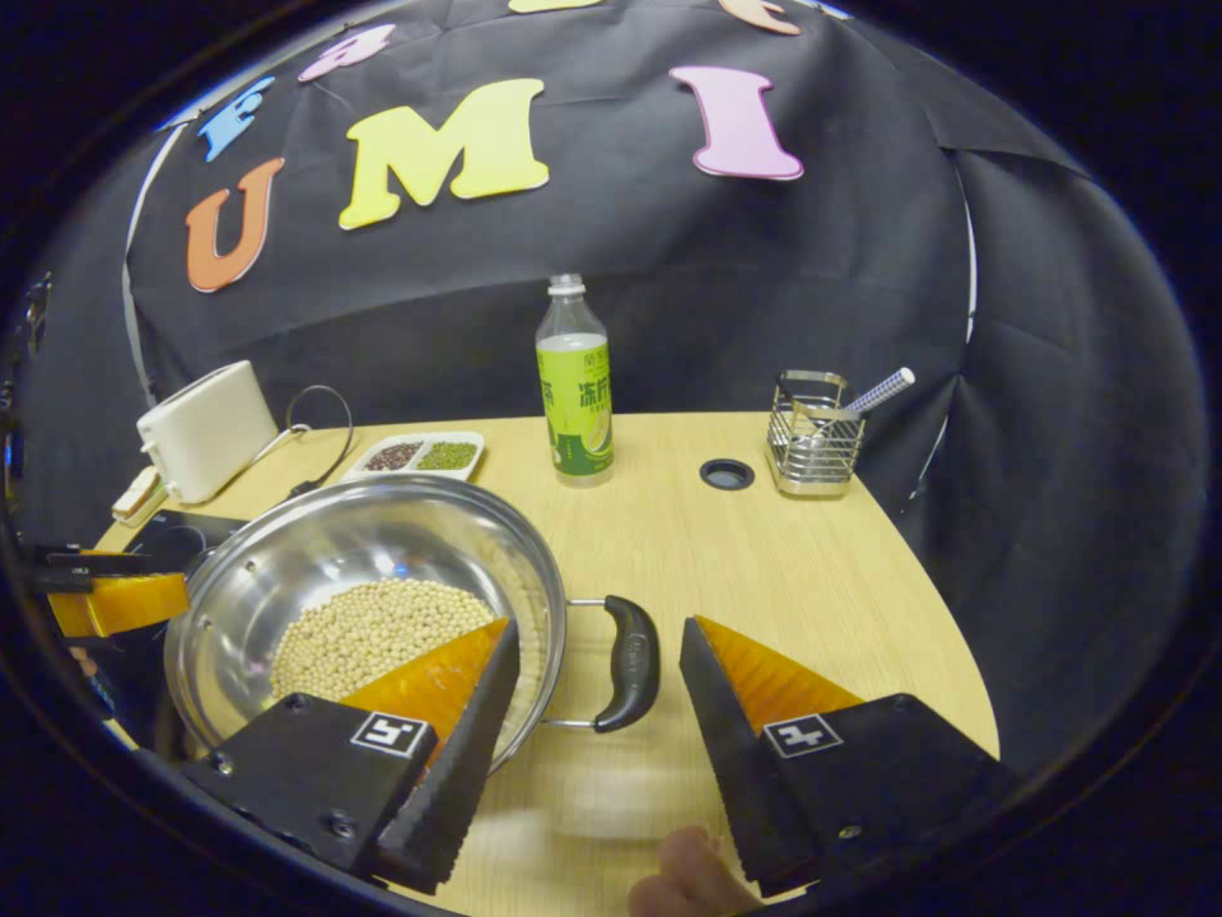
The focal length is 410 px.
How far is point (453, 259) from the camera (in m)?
0.522
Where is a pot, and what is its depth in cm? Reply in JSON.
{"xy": [416, 526], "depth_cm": 27.5}
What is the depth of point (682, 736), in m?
0.174
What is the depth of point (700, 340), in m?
0.585
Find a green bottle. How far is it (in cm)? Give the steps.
Pixel: (574, 361)
Edge pixels: (542, 383), (609, 376)
Span in pixels = √((609 − 542)² + (383 − 376)²) = 67 px
Physical span ≈ 5.8 cm
Distance = focal length × physical span ÷ span in pixels = 410 × 5.8 ÷ 67 = 35.5 cm
